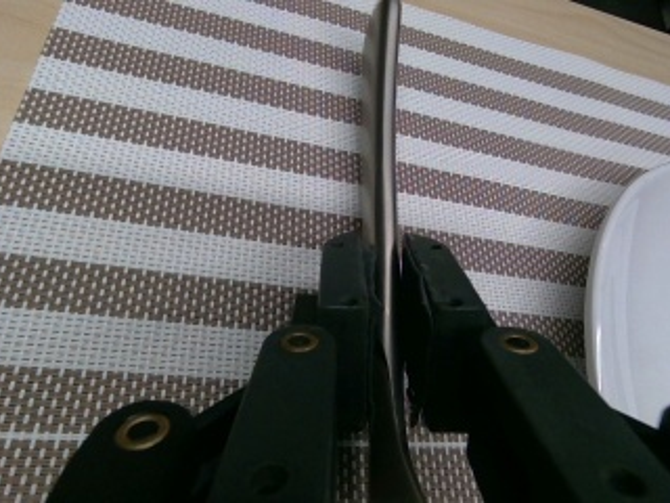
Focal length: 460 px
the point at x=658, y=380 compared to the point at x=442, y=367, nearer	the point at x=442, y=367
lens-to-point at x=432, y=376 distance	79 millimeters
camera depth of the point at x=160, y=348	95 millimeters
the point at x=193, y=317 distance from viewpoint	100 millimeters
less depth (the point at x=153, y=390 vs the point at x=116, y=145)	the point at x=153, y=390
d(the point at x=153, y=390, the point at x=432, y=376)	55 millimeters
